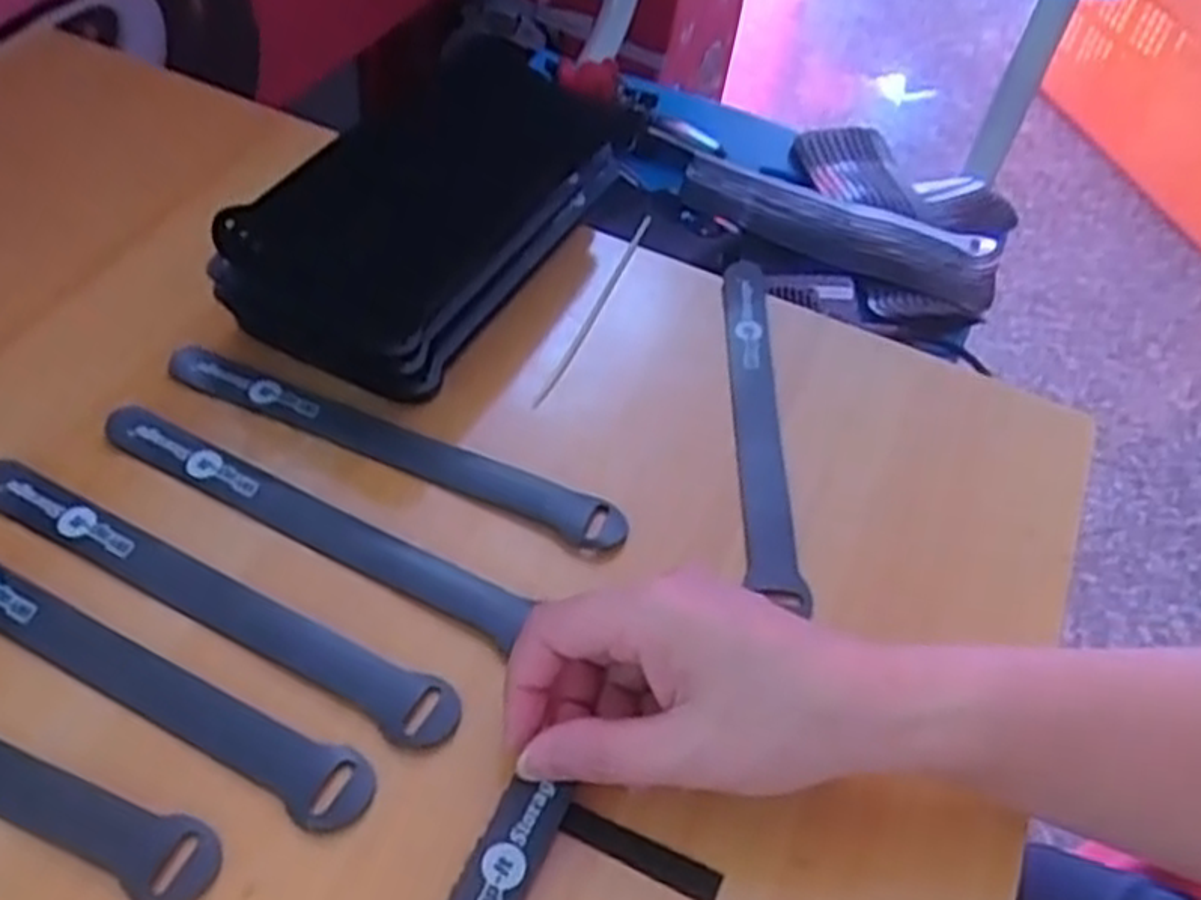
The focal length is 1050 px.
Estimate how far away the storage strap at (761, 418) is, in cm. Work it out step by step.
Edges: (732, 263), (782, 606)
Actual size ≈ 14.8 cm
Size in the image = √((782 - 732)² + (606 - 263)²) = 347 px
Distance = focal length · actual size / size in the image = 1050 · 14.8 / 347 = 44.8 cm
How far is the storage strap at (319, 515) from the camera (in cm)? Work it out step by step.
Edges: (108, 422), (520, 628)
Actual size ≈ 18.0 cm
Size in the image = √((520 - 108)² + (628 - 422)²) = 461 px
Distance = focal length · actual size / size in the image = 1050 · 18.0 / 461 = 41.0 cm
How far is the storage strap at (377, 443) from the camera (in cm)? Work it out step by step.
Edges: (169, 364), (625, 535)
Actual size ≈ 19.5 cm
Size in the image = √((625 - 169)² + (535 - 364)²) = 487 px
Distance = focal length · actual size / size in the image = 1050 · 19.5 / 487 = 42.0 cm
